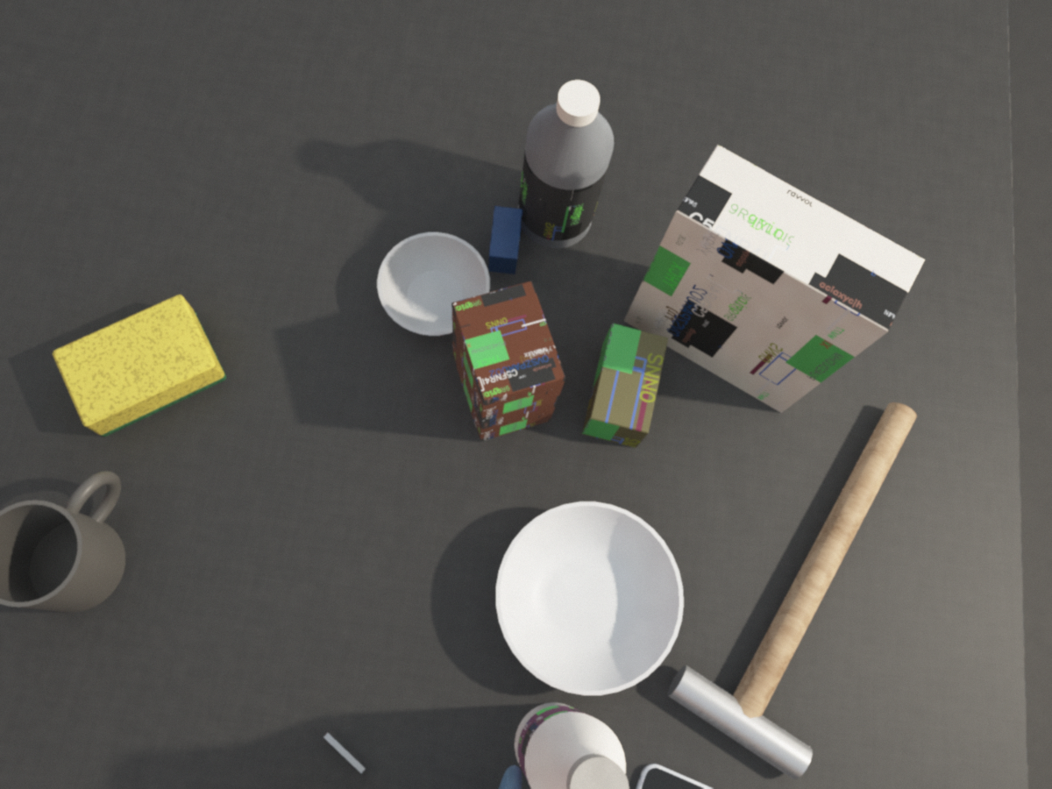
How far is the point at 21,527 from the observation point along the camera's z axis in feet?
2.09

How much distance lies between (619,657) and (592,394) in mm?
211

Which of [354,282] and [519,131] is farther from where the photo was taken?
[519,131]

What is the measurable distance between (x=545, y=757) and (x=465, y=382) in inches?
11.73

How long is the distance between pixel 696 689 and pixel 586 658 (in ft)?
0.28

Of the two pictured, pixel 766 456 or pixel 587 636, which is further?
pixel 766 456

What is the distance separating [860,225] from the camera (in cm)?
58.1

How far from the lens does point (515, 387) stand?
0.61 meters

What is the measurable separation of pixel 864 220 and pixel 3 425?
0.77 metres

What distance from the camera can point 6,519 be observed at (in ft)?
2.01

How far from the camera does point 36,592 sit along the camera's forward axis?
0.66 m

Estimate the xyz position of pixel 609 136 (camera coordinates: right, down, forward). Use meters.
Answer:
(0.064, -0.199, 0.670)

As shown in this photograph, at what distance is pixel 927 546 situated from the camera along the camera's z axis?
725 millimetres

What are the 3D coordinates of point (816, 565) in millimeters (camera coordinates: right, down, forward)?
(230, 136, 690)

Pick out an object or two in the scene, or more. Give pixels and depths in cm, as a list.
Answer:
- bottle [565,167]: 66.0 cm
- bowl [430,280]: 75.9 cm

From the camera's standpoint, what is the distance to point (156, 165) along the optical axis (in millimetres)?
777

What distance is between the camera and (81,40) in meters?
0.81

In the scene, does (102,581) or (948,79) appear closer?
(102,581)
